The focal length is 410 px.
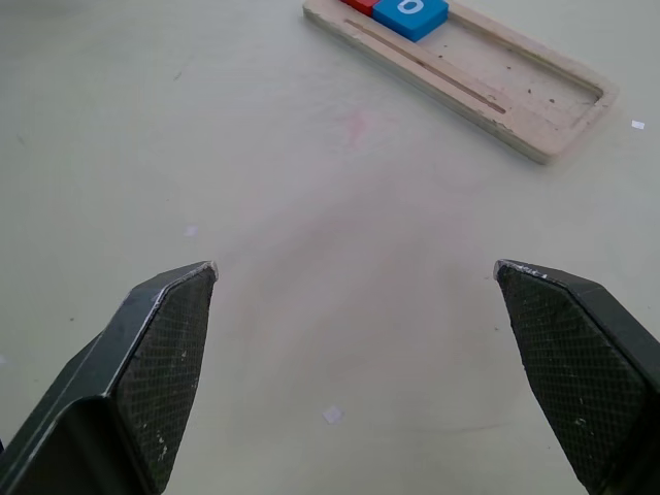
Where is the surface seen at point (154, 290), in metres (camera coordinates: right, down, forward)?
(-0.031, 0.008, 0.074)

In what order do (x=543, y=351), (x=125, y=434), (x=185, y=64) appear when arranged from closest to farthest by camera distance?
(x=125, y=434) → (x=543, y=351) → (x=185, y=64)

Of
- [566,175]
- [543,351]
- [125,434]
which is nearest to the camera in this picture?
[125,434]

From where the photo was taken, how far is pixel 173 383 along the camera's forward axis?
0.072 meters

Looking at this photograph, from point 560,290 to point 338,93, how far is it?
0.166m

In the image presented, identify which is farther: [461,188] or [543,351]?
[461,188]

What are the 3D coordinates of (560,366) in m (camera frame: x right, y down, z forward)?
(0.043, 0.022, 0.074)

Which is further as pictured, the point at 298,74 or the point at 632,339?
the point at 298,74

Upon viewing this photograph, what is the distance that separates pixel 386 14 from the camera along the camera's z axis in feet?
0.748

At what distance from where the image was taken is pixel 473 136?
19.1 centimetres

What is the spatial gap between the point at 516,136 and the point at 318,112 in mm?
95

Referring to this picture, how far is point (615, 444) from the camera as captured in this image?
0.061 m

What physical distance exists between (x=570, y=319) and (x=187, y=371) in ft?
0.234

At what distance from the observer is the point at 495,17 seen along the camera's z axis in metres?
0.229

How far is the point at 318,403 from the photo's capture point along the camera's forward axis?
131 millimetres

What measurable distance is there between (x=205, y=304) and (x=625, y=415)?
0.080 m

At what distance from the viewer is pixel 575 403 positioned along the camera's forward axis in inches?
2.75

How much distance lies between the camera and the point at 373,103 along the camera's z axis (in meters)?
0.207

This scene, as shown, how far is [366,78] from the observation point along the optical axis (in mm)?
216

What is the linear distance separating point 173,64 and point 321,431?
21.8 centimetres

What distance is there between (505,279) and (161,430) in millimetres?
81

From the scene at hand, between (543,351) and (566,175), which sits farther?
(566,175)

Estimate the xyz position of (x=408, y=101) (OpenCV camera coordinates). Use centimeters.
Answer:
(4.2, -7.4, 20.6)
